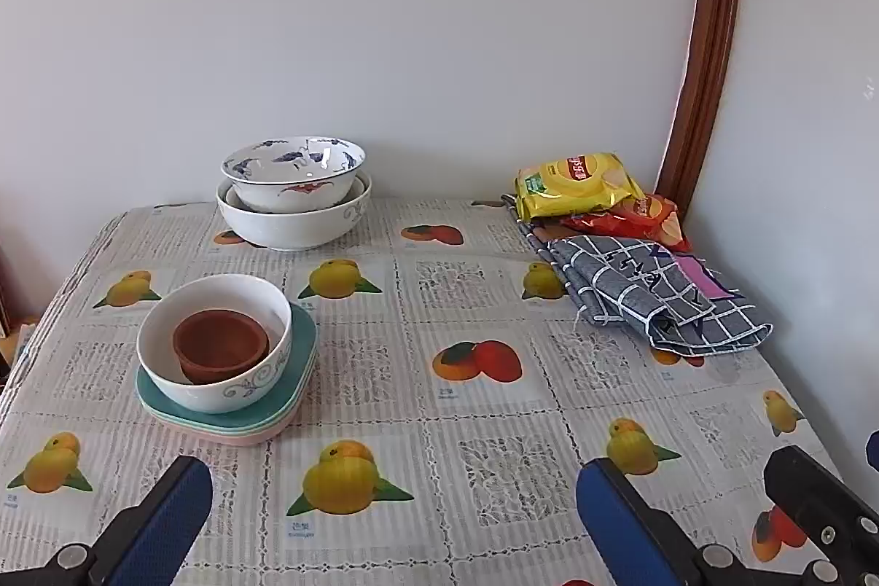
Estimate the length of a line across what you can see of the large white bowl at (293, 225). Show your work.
Real span ≈ 16.5 cm
Edge pixels: (224, 220), (365, 209)
Span in the image = √((365 - 224)² + (220 - 209)²) = 141 px
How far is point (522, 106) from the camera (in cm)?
62.1
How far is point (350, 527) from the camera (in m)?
0.283
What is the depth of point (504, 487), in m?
0.313
